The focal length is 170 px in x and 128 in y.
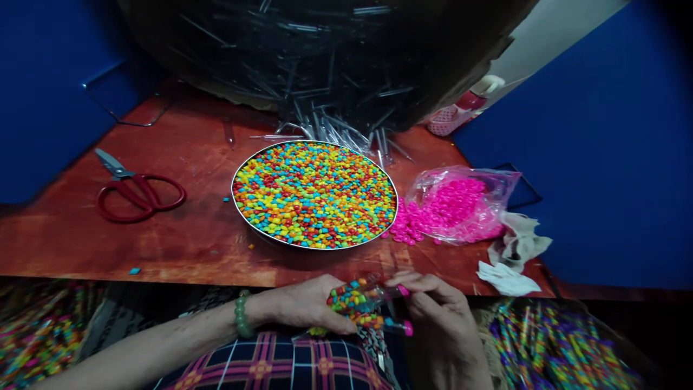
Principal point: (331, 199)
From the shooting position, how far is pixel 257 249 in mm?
261

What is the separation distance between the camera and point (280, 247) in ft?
0.89

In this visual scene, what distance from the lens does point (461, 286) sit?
1.038 feet

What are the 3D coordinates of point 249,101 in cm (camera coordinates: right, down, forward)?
(-20.4, -32.3, 42.2)

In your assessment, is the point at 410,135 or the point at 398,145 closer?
the point at 398,145

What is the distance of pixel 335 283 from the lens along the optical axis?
210 mm

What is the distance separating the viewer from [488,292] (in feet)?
1.05

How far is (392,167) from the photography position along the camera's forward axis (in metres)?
0.45

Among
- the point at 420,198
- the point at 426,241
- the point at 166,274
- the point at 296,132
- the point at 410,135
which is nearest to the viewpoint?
the point at 166,274

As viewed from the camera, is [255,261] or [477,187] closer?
[255,261]

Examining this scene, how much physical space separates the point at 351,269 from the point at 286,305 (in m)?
0.13

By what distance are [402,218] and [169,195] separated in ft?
1.38

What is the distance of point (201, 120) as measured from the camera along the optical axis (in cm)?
37.4

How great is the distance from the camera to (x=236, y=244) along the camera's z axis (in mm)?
258

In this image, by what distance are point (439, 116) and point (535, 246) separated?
1.800ft

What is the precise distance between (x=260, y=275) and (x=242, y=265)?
3.2cm

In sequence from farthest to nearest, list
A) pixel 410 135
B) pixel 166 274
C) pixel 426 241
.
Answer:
pixel 410 135 > pixel 426 241 > pixel 166 274

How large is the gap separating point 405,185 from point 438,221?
13.3 centimetres

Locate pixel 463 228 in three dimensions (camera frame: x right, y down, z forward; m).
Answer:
(0.283, 0.082, 0.363)

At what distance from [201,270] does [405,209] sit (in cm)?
37.5

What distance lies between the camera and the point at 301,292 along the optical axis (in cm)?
19.3

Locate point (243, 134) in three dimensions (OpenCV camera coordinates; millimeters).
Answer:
(-198, -196, 383)

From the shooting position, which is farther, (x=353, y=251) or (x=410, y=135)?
(x=410, y=135)
